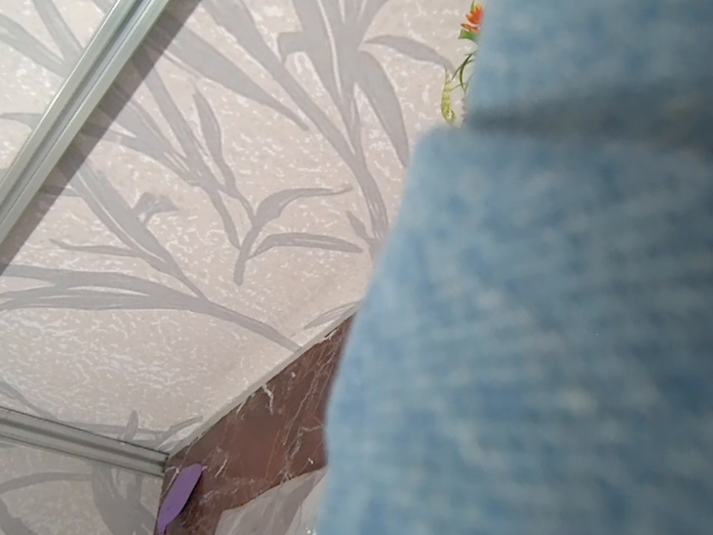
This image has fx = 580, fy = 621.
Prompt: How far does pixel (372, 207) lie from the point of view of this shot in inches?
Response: approximately 27.0 inches

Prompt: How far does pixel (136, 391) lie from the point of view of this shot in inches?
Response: approximately 37.3 inches

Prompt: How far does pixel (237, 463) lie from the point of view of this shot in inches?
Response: approximately 33.3 inches

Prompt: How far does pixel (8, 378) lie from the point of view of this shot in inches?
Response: approximately 35.8 inches

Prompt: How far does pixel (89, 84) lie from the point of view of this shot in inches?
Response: approximately 21.1 inches

